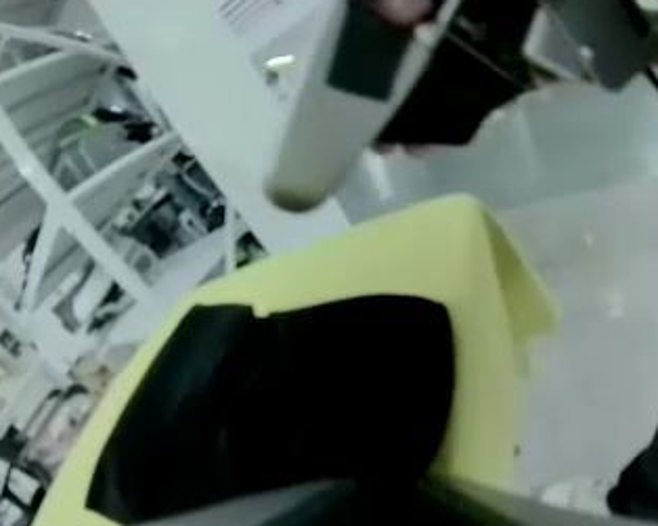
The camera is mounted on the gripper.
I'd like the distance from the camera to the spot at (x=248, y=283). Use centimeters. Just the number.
48.9
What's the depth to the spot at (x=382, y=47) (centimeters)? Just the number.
8.5
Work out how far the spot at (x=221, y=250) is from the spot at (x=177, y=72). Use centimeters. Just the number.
58.5
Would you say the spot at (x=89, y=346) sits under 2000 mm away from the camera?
Yep
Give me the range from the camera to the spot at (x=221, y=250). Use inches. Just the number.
44.7
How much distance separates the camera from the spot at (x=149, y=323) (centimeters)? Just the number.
96.0
